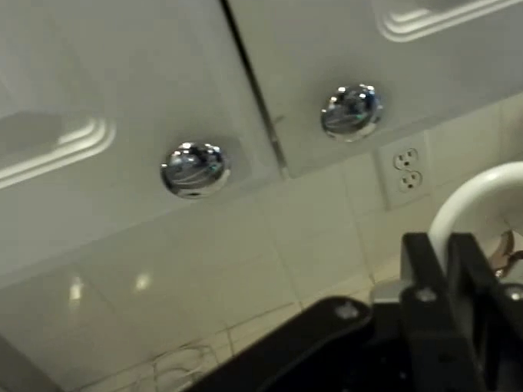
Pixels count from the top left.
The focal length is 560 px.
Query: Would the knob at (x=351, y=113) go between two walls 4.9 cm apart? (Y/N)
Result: Y
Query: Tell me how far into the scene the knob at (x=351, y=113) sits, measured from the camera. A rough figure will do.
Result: It's about 10 in away.
